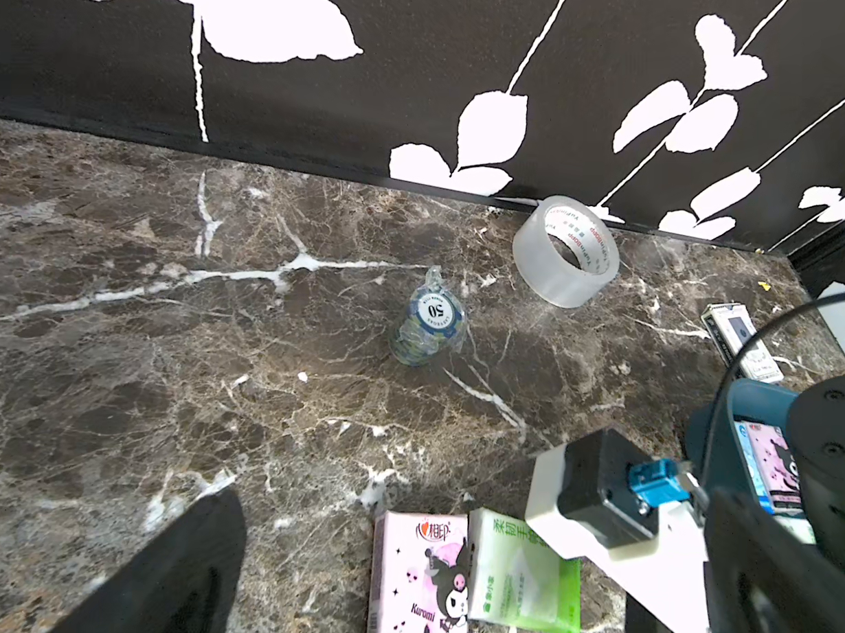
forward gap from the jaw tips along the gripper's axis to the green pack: 10 cm
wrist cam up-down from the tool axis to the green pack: 20 cm down
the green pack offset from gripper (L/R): 3 cm right
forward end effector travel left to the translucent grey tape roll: 32 cm
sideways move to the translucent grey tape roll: 7 cm right
